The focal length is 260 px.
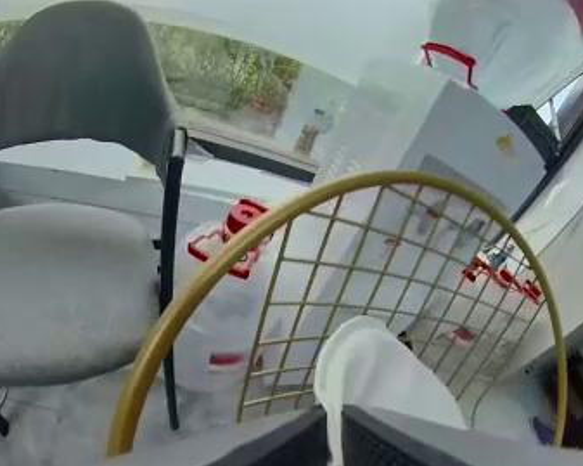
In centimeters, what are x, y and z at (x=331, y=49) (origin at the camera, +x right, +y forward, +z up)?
(11.7, 81.3, 62.7)

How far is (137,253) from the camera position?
39.8 cm

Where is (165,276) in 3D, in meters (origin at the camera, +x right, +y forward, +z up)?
(-0.177, 0.350, -0.056)

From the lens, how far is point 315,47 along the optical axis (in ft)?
2.650

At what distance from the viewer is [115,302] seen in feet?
1.031

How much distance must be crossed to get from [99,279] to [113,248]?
0.225 feet

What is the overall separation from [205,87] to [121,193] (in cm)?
51.5

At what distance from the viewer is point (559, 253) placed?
911 millimetres

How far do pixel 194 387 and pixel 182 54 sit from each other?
1065mm

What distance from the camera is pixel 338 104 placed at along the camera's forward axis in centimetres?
99.5

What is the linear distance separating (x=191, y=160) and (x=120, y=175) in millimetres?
238

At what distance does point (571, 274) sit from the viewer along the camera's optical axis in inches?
32.71

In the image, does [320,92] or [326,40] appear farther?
[320,92]

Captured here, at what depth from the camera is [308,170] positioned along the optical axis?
101.6cm

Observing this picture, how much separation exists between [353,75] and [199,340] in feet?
3.153

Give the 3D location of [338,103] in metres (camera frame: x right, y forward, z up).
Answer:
(0.172, 0.989, 0.515)

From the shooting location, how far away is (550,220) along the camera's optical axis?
98.4cm

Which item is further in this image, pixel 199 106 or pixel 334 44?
pixel 199 106

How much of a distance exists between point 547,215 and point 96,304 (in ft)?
5.740

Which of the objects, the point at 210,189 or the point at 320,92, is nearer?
the point at 210,189

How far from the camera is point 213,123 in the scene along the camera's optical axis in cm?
100.7
